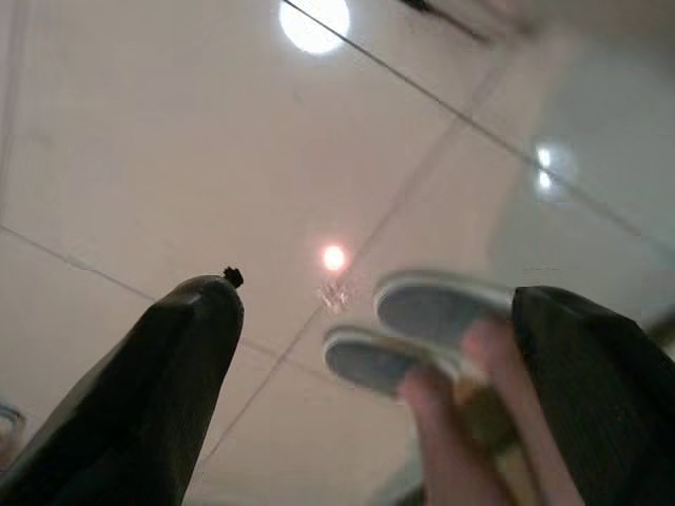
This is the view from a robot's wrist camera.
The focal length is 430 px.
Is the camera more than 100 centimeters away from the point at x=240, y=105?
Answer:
no
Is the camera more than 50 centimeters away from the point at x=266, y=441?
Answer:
yes
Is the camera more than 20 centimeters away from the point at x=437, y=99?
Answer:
yes
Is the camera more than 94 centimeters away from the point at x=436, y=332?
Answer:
no
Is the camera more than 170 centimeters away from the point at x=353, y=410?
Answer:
no
